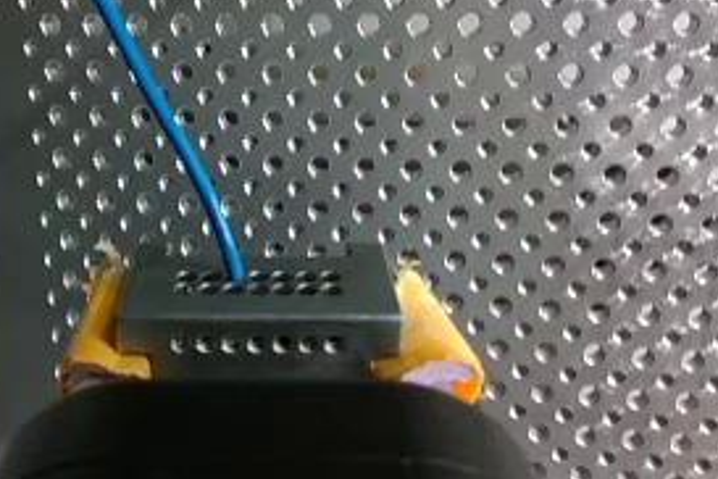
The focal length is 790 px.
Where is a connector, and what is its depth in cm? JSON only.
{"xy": [259, 296], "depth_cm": 11.7}
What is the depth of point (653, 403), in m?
0.35
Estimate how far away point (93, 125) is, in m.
0.36
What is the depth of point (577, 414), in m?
0.36
